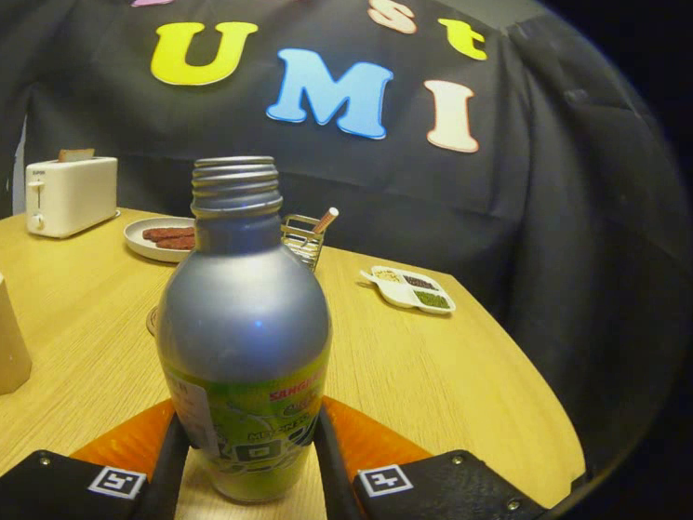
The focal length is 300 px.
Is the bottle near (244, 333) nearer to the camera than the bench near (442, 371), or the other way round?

bottle

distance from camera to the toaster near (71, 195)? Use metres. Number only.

0.386

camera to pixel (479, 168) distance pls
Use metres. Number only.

0.774

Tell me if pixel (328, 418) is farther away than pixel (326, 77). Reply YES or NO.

NO

